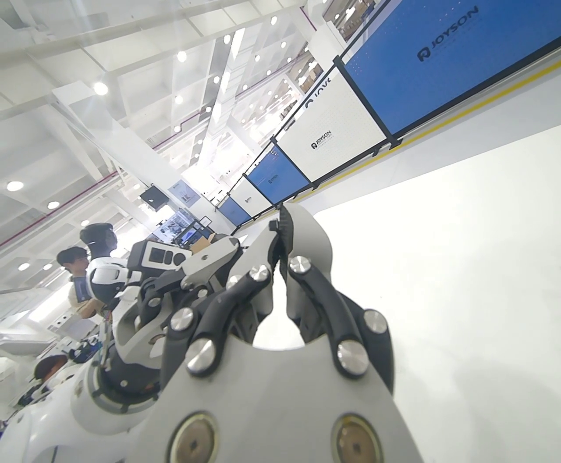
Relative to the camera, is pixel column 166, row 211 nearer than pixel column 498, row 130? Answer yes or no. No
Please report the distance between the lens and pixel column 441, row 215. 32 centimetres
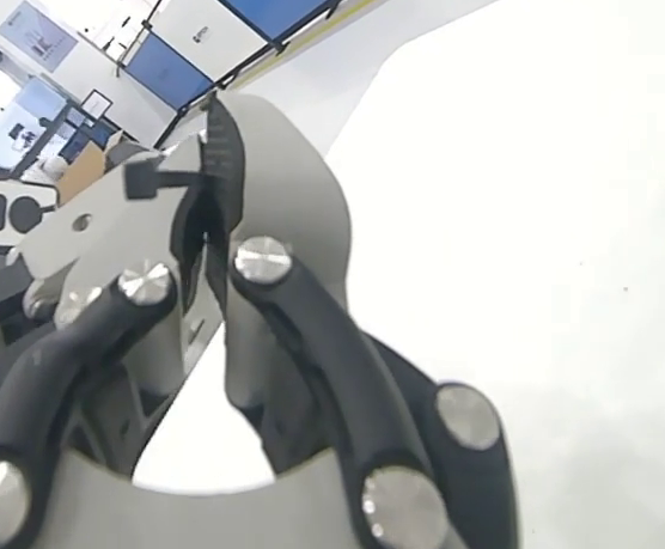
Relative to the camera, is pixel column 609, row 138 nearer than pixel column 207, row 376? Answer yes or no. Yes
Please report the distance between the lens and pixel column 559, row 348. 31 centimetres
